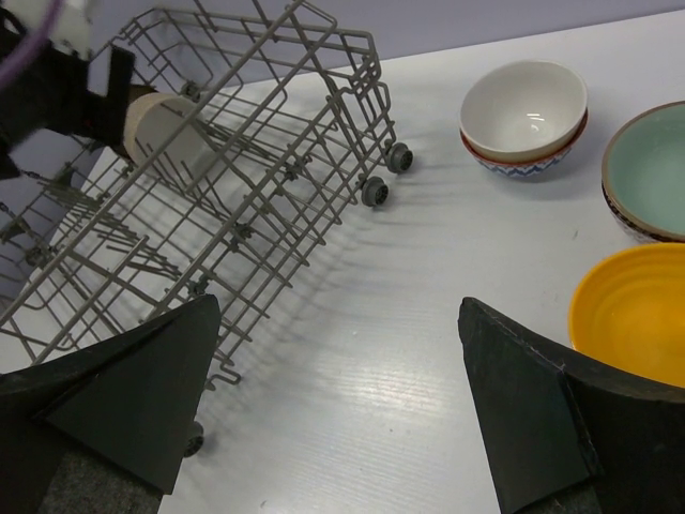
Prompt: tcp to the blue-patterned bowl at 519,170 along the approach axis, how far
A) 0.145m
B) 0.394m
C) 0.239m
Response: C

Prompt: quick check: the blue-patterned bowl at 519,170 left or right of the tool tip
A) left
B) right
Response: B

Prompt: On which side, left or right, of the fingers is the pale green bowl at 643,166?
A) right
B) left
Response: A

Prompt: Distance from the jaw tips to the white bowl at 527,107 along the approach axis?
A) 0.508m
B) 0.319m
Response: B

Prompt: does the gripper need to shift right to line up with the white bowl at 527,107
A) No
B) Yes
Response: B

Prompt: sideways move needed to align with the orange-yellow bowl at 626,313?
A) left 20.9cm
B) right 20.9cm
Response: B

